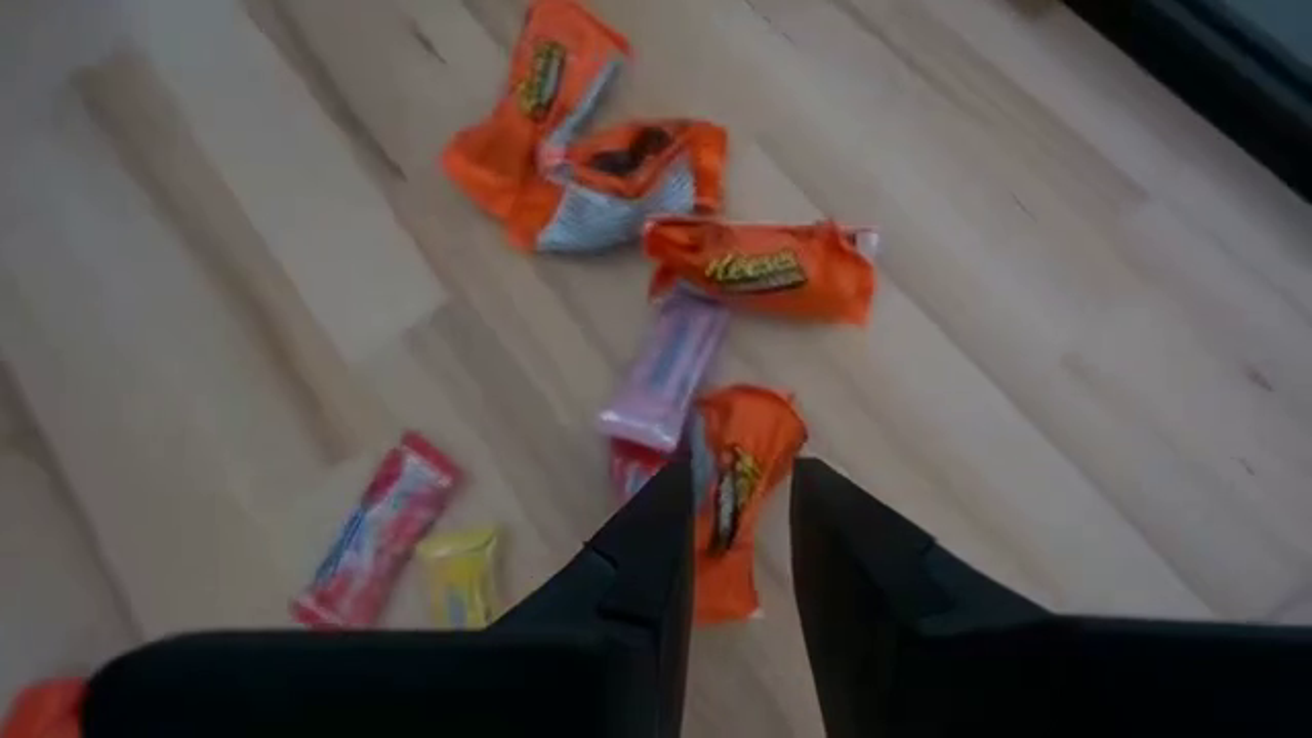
Which side of the orange candy wrapper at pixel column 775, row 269, right or left as the camera sees it, would you poke so that it slides farther from the yellow candy at pixel column 458, row 552?
(A) left
(B) right
(A) left

Turn the image a quarter turn anticlockwise: which of the yellow candy at pixel column 458, row 552 or the orange candy wrapper is then nearer the left-hand edge?
(A) the orange candy wrapper
(B) the yellow candy
(A) the orange candy wrapper

An arrow drawn on the photo from the yellow candy at pixel column 458, row 552 to the orange candy wrapper points which way horizontally, right or left?
(A) right
(B) left
(A) right

After turning the picture upside down, would the orange candy wrapper end up nearer the top edge than the yellow candy at pixel column 458, row 552?
(A) no
(B) yes
(A) no

